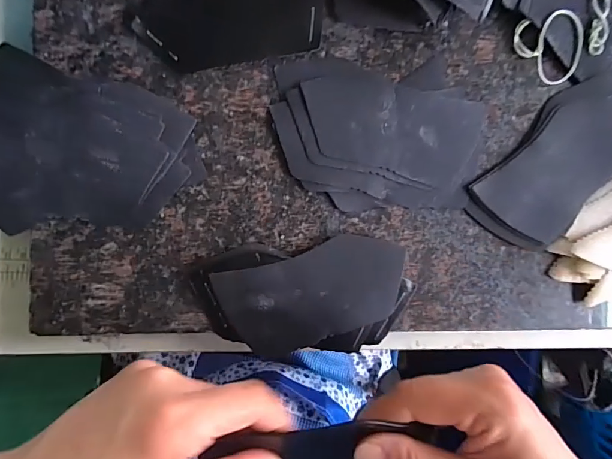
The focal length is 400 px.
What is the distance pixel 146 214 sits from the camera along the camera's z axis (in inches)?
10.31

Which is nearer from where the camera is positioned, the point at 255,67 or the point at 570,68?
the point at 255,67

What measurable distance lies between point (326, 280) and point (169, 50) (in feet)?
0.62

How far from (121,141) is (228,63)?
3.57 inches

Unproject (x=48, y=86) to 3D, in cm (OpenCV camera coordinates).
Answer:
(-16.4, -9.1, 25.0)

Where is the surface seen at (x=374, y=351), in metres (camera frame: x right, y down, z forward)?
(0.073, 0.130, 0.431)

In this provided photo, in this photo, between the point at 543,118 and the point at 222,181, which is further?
the point at 543,118

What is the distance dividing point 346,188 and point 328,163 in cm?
2.3

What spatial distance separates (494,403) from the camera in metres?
0.20

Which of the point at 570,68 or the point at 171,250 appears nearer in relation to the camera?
the point at 171,250

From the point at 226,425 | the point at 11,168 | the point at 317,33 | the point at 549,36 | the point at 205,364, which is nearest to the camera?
the point at 226,425

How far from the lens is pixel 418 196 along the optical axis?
30.4 cm

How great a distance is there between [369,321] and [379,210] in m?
0.08

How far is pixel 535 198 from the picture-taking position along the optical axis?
0.32m

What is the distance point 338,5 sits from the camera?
0.947 feet

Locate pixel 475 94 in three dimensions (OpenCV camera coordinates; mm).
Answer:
(129, -103, 313)

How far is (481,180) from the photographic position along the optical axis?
12.29 inches

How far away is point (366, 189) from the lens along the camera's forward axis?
0.968 feet

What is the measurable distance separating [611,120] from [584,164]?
0.04 metres

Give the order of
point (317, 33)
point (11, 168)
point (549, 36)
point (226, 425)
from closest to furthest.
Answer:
point (226, 425) → point (11, 168) → point (317, 33) → point (549, 36)

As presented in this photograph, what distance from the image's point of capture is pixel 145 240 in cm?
27.1

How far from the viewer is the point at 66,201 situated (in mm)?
254

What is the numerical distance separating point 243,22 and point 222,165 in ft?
0.33
